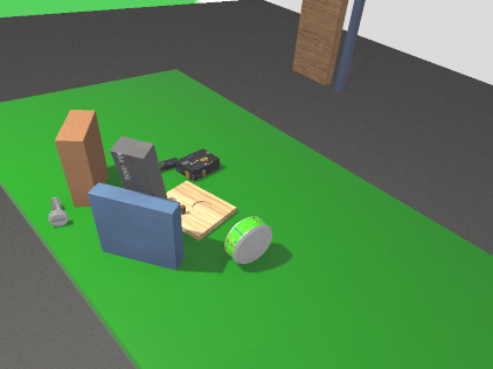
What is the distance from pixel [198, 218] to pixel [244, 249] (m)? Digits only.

0.147

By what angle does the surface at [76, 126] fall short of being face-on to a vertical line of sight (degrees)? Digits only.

0

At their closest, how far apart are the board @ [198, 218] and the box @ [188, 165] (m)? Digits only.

0.017

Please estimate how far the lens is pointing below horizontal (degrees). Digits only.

36

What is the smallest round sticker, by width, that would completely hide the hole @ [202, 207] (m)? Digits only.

0.039

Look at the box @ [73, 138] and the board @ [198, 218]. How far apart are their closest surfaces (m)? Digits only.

0.091

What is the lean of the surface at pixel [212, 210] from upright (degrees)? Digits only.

84

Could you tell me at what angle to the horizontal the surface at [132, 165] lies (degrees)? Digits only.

78

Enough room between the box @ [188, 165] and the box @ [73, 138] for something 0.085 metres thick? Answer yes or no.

Yes

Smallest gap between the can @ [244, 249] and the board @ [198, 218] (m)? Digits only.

0.069

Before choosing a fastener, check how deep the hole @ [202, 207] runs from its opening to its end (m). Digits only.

0.003

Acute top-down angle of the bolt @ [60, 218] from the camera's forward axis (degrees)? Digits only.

27

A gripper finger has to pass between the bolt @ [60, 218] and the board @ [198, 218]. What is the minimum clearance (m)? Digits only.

0.138

